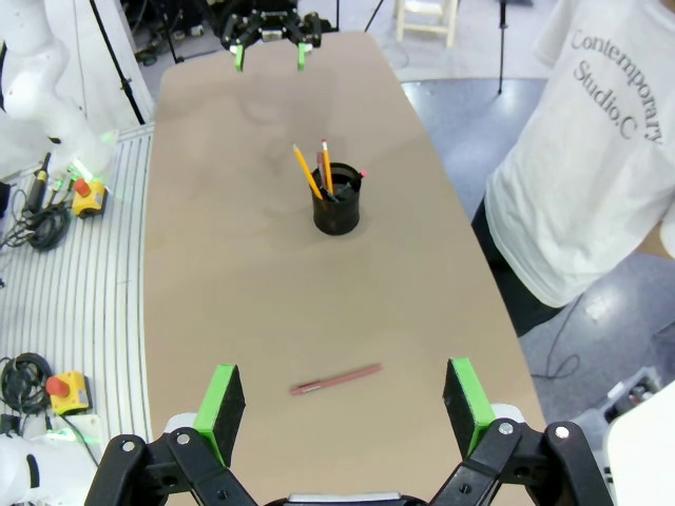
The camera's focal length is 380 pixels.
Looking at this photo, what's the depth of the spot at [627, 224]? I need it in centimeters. About 49.7 centimeters
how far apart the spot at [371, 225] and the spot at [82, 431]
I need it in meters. About 0.713 meters
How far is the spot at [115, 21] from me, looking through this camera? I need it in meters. About 1.454 meters
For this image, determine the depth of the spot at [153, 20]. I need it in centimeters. About 265.1 centimeters
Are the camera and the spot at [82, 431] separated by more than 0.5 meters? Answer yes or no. Yes
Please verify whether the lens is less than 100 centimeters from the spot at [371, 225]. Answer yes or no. Yes
